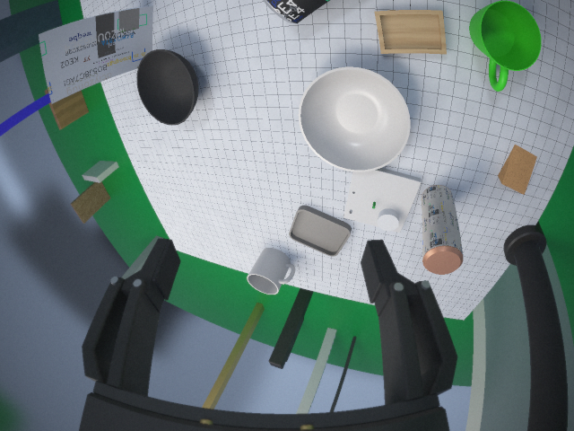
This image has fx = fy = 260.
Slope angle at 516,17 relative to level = 83°
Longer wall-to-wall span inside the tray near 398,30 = 3 inches
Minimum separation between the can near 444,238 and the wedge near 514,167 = 3 inches
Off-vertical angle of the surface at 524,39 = 7°
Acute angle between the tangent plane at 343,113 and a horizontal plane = 0°
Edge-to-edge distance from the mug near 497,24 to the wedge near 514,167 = 4 inches
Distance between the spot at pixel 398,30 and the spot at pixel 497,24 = 5 inches
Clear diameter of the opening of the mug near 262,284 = 3 inches
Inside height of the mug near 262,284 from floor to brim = 3 inches
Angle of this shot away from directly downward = 48°
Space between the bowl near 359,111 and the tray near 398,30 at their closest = 1 inch
